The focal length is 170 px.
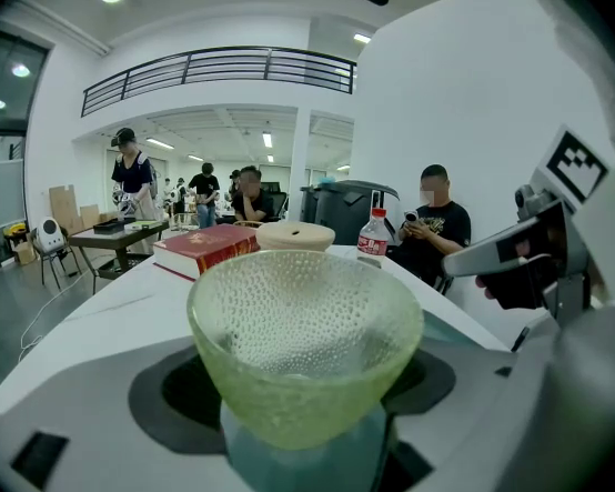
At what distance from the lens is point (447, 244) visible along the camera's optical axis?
791 millimetres

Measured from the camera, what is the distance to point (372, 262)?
333mm

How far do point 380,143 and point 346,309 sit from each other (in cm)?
230.4

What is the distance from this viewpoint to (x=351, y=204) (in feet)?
3.953

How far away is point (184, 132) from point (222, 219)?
12.278ft

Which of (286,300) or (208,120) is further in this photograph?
(208,120)

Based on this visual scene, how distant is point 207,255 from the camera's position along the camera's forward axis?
0.914 ft

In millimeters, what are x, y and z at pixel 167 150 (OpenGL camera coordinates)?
(-4491, 3152, -3991)

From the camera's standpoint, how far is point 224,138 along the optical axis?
12.735ft

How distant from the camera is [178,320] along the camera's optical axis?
184mm

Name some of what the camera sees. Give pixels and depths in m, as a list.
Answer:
- cup (305, 340): 0.096 m

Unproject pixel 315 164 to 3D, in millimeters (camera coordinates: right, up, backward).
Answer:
(277, 2520, -4936)

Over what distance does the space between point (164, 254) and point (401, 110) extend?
2.224m

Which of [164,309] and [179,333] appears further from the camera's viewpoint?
[164,309]

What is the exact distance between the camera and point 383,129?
1.706m

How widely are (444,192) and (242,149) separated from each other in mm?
5285

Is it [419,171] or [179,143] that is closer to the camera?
[419,171]

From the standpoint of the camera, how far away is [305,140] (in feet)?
7.904
